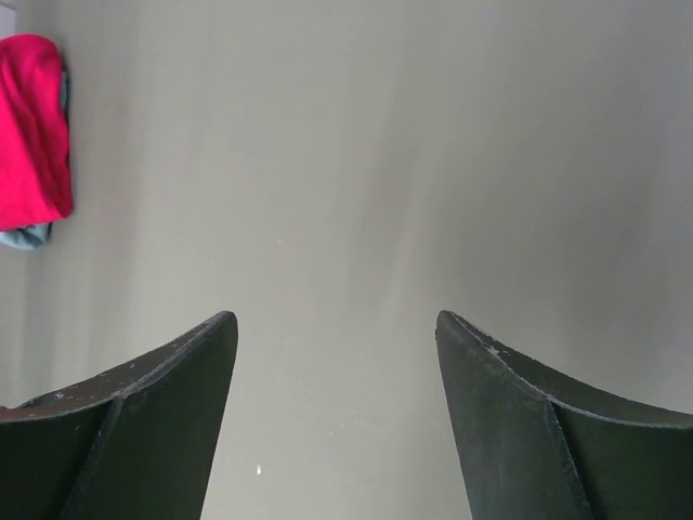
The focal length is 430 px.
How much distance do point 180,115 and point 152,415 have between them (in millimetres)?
329

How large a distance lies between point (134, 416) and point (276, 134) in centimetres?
24.3

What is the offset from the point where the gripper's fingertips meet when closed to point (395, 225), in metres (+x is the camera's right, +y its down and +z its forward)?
(0.031, -0.041, 0.088)

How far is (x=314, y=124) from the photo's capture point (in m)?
0.270

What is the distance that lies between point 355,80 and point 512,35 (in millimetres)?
90

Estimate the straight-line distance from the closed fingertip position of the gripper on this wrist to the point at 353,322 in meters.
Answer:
0.107

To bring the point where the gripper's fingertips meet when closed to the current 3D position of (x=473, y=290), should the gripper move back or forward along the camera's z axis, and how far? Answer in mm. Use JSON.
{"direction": "forward", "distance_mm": 63}

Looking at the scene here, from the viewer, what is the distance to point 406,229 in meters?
0.233

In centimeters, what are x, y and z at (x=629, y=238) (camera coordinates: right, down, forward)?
(11.7, -1.0, 17.3)

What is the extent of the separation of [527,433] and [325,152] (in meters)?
0.218

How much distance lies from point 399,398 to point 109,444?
188 millimetres

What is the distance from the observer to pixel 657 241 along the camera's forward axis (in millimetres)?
168

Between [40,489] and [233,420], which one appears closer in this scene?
[40,489]

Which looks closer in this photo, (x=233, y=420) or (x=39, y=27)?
(x=233, y=420)

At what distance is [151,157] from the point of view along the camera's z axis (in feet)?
1.253

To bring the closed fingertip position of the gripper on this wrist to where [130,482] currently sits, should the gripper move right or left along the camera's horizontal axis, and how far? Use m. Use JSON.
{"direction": "left", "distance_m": 0.034}

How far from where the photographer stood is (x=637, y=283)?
0.172 m

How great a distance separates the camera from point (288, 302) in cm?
28.5

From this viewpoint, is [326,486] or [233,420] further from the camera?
[233,420]

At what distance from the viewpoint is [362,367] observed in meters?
0.251

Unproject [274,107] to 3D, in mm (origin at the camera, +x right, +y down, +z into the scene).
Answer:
(-49, -107, 290)

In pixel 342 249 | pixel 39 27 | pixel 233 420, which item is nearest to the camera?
pixel 342 249

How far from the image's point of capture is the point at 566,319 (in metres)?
0.187

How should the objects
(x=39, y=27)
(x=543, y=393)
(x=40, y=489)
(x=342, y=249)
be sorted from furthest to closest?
(x=39, y=27)
(x=342, y=249)
(x=543, y=393)
(x=40, y=489)

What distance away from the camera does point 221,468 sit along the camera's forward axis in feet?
1.080

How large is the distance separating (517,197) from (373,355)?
0.383 feet

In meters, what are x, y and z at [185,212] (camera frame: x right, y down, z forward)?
(-0.133, -0.042, 0.351)
